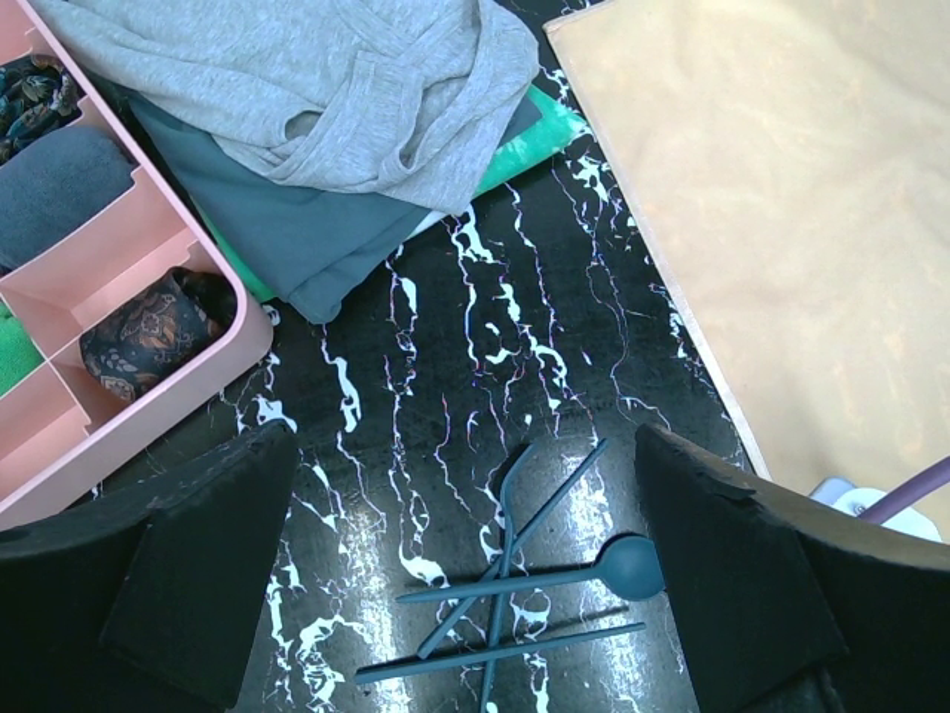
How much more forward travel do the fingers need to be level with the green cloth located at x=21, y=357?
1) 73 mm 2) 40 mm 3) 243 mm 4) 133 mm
4) 133 mm
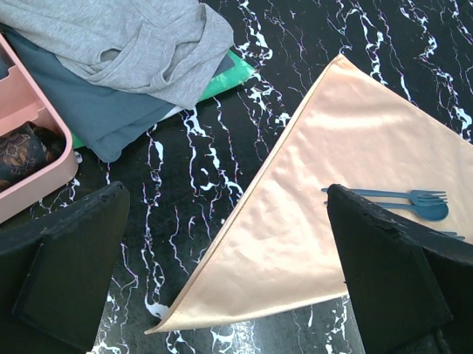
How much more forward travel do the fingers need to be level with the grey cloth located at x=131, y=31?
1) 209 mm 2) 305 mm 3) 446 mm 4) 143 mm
2) 305 mm
